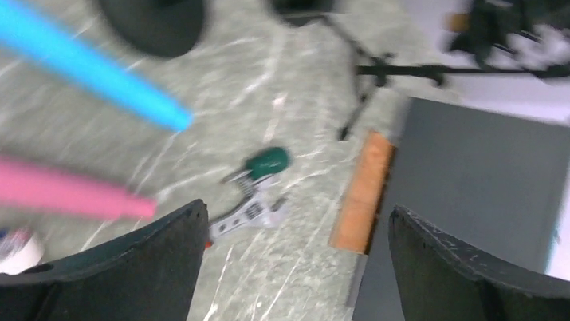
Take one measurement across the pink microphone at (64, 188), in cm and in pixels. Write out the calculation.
Physical size ≈ 3.2 cm
Edges: (60, 211), (67, 173)
Apparent size = √((67 − 60)² + (211 − 173)²) = 39 px
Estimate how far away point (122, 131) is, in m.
0.332
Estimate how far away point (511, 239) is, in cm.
58.6
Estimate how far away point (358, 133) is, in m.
0.613
